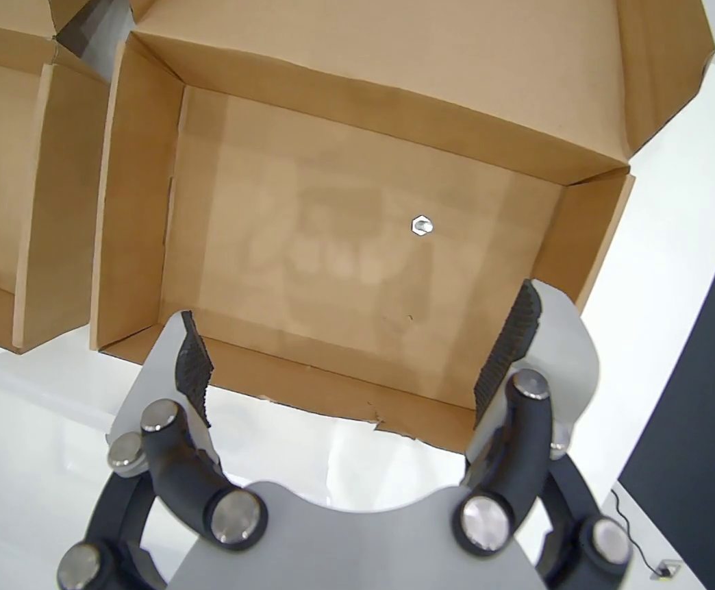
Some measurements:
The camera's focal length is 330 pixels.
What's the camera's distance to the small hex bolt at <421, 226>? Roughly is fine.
approx. 26 cm

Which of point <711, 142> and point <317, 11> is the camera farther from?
point <711, 142>

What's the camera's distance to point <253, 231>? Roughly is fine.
approx. 28 cm

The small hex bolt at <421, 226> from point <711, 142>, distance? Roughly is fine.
approx. 24 cm

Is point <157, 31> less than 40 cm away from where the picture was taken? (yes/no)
yes

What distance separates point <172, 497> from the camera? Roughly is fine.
approx. 6 cm

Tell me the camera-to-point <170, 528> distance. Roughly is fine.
approx. 35 cm

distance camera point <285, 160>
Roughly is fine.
approx. 26 cm

